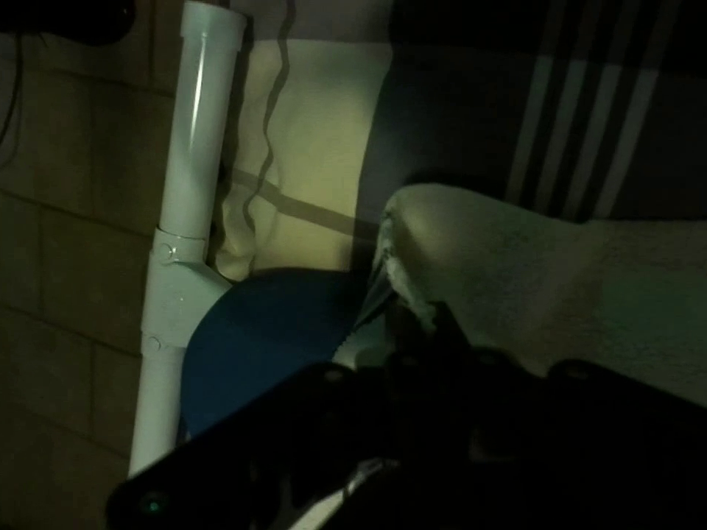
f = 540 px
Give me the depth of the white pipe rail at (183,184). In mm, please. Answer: 296 millimetres
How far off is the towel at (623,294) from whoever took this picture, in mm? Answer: 184 millimetres
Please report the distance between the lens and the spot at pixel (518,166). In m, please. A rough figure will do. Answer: 0.20 metres
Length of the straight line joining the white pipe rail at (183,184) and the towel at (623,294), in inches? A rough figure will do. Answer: 9 inches
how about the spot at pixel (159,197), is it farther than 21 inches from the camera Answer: yep
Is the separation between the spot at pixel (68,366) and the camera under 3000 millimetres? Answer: yep
